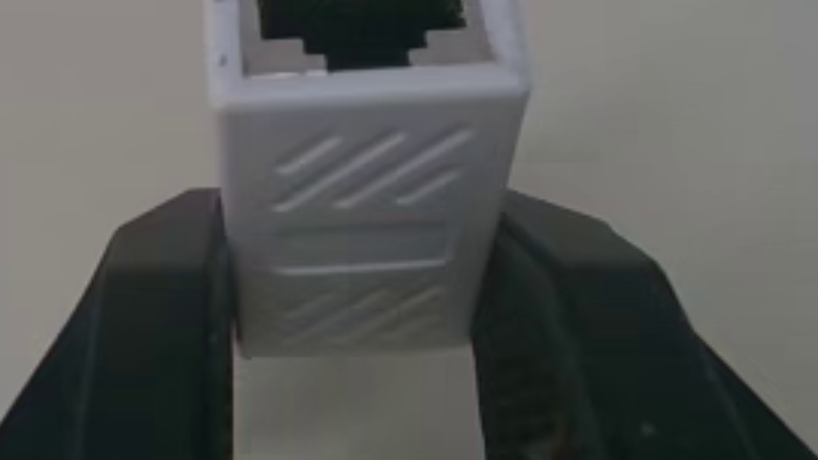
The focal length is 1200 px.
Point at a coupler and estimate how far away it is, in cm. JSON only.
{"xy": [365, 125], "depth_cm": 8.0}
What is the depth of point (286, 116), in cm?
7.9
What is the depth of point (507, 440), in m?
0.082
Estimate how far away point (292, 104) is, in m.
0.079
